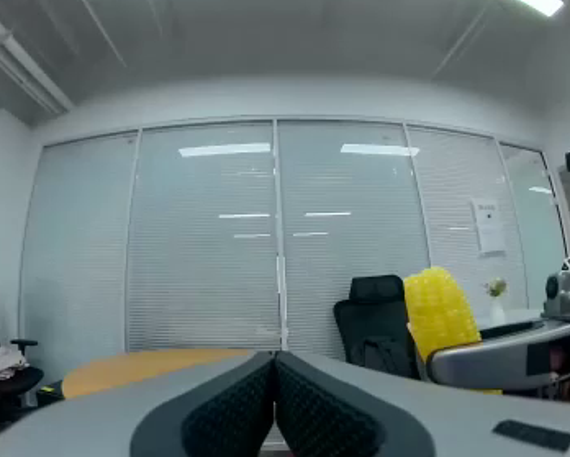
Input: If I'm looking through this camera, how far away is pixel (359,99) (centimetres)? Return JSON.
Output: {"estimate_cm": 195.6}
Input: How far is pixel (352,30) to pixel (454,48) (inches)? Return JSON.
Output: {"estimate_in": 39.9}
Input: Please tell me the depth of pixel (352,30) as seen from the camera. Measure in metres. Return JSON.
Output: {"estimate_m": 2.128}
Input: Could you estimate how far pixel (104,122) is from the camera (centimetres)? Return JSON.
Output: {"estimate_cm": 177.0}
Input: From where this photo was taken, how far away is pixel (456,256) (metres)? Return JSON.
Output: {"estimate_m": 1.719}
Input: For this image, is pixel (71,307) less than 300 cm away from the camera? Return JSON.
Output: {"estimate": true}
